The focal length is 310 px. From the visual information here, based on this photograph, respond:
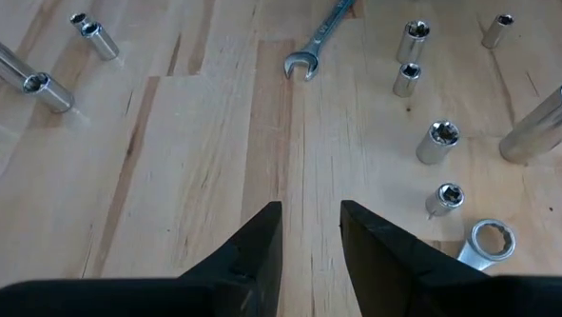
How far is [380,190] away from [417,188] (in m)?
0.022

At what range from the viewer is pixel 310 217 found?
0.185 meters

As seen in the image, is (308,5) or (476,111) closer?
(476,111)

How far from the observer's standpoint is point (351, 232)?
0.091m

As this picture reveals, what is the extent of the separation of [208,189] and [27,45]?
232 mm

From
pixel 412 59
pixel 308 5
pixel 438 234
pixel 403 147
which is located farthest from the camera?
pixel 308 5

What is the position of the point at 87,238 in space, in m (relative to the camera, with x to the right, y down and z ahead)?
(-0.122, 0.050, 0.193)

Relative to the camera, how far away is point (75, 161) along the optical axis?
0.719 ft

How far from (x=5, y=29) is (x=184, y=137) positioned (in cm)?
23.0

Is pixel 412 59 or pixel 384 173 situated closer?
pixel 384 173

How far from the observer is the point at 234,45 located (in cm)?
25.3

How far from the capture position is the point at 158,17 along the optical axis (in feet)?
0.912

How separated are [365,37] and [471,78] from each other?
0.272 ft

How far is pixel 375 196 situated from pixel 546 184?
0.332ft

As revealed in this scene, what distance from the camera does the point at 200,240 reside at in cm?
18.6

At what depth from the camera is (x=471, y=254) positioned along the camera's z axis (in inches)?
6.45

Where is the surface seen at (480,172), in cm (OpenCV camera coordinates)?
(12.3, 0.9, 18.7)

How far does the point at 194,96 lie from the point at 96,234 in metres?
0.115

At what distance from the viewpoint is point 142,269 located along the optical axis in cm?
18.1

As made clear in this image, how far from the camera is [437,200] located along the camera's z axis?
0.556ft

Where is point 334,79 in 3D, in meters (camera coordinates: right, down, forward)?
(0.040, -0.058, 0.228)

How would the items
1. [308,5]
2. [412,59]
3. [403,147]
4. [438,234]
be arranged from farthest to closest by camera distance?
[308,5] → [412,59] → [403,147] → [438,234]

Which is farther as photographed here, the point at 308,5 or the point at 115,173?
the point at 308,5
